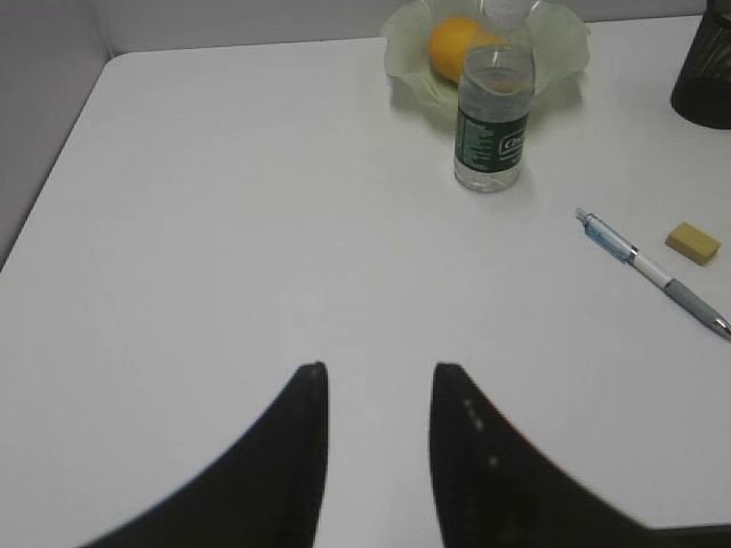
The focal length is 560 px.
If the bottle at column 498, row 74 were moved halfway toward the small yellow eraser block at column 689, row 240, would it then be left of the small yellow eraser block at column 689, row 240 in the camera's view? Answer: Yes.
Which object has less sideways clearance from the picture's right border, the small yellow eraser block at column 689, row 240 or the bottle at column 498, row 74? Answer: The small yellow eraser block.
